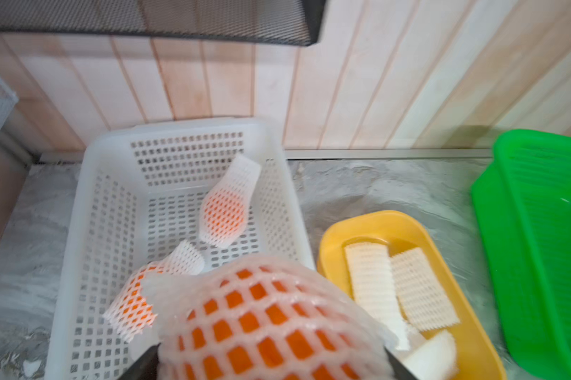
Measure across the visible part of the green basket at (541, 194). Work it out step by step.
Physical span ≈ 33.2 cm
Edge pixels: (541, 132), (541, 377)
Span in the image = 377 - 132 = 245 px
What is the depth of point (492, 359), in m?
0.28
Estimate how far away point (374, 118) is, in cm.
43.7
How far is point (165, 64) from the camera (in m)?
0.33
